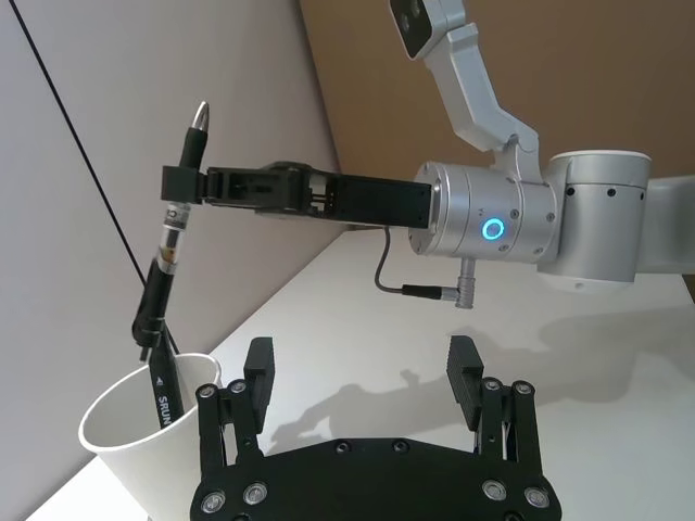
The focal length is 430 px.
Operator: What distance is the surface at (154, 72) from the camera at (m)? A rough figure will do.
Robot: 0.48 m.
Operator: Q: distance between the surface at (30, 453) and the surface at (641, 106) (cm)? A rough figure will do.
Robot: 80 cm.
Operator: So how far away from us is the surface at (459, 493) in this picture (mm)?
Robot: 107 mm.
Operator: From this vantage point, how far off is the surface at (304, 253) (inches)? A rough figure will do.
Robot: 29 in.
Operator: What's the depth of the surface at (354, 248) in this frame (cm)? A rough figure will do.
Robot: 77 cm.
